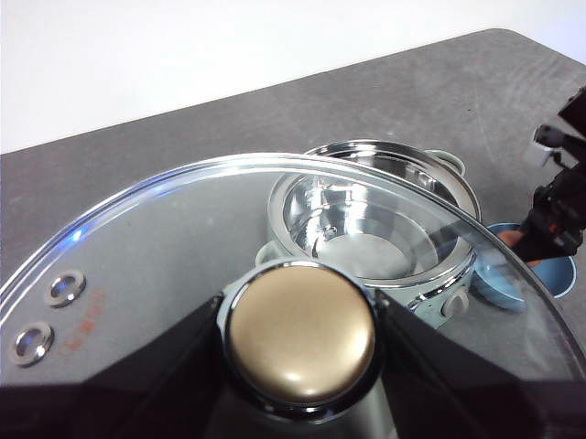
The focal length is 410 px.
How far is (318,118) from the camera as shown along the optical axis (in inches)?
33.08

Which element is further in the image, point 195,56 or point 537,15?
point 537,15

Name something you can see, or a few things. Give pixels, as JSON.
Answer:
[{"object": "lid", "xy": [165, 248]}]

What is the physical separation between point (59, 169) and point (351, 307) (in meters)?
0.798

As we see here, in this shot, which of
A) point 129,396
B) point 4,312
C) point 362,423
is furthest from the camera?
point 4,312

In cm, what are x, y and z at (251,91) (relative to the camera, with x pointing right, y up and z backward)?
(-10.8, 28.8, -92.4)

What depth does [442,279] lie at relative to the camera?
16.32 inches

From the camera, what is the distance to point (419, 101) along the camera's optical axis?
2.852ft

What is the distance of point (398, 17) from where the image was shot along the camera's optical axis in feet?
3.159

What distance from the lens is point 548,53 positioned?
0.990 meters

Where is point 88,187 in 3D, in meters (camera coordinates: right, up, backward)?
(-0.363, 0.056, -0.718)

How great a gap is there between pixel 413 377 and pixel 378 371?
13 millimetres

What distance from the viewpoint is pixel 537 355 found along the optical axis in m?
0.161

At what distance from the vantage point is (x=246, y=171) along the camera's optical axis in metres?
0.202

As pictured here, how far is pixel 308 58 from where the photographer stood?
3.064 feet

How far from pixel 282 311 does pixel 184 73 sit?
2.700ft

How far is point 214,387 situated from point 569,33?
4.877ft

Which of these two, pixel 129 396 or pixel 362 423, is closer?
pixel 129 396
